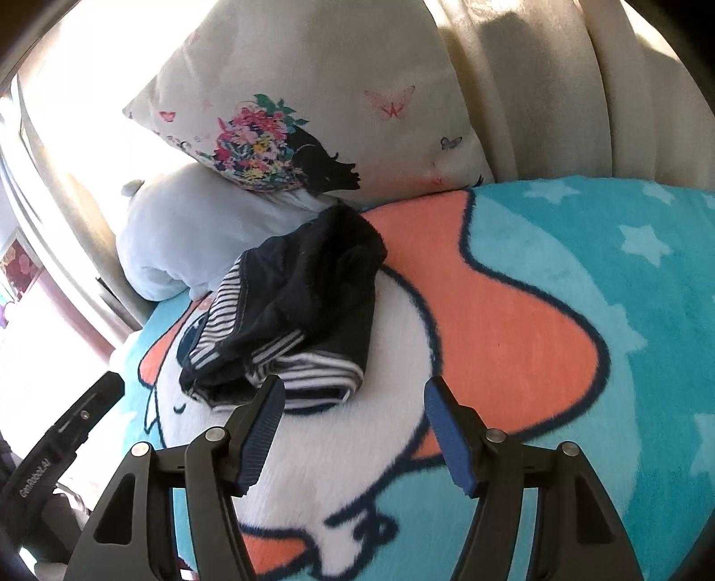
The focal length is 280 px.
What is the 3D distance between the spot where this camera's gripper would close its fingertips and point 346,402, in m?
0.04

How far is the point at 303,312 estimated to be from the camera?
0.16 m

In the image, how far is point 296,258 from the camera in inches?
7.23

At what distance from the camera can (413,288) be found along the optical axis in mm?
203

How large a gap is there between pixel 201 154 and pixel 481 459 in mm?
366

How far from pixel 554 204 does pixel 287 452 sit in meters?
0.30

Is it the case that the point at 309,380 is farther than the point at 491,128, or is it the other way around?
the point at 491,128

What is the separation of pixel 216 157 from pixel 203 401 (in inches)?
10.19

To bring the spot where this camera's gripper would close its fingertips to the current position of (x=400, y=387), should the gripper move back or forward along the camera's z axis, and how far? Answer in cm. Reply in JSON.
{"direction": "forward", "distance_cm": 2.6}

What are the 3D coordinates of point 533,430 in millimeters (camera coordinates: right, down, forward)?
(91, 62, 107)

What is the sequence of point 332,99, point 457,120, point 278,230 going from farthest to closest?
1. point 278,230
2. point 457,120
3. point 332,99

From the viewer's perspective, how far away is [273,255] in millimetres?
197

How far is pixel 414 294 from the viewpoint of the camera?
0.653 feet

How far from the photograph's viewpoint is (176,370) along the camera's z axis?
270 mm

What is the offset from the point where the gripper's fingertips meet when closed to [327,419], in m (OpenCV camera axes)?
(-0.017, 0.033, 0.029)

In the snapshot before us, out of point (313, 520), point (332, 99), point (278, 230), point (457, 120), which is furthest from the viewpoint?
point (278, 230)

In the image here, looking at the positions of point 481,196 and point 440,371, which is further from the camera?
point 481,196

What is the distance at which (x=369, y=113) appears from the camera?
0.19m

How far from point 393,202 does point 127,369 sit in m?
0.50

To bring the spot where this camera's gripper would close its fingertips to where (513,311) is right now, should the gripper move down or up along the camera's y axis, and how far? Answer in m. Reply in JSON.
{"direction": "up", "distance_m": 0.034}

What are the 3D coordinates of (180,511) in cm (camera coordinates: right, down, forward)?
(-14.4, 16.9, 14.4)

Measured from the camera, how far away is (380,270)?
23.1 centimetres

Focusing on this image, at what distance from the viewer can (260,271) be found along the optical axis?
20.3cm

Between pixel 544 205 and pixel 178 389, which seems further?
pixel 178 389

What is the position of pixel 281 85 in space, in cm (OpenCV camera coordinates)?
(-5.9, -18.1, 16.4)

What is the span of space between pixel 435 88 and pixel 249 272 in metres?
0.23

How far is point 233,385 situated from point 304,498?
0.334 feet
